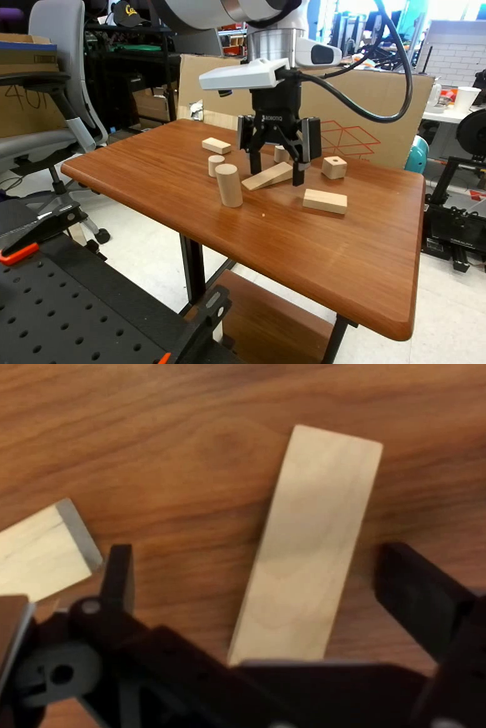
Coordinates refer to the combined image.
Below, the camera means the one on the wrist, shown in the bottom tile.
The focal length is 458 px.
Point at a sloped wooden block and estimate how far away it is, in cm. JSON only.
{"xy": [306, 552], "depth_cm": 16.2}
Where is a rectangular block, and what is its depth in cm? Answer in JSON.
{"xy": [16, 564], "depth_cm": 17.5}
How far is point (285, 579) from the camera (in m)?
0.164
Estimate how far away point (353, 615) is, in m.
0.170
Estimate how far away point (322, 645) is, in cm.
16.6
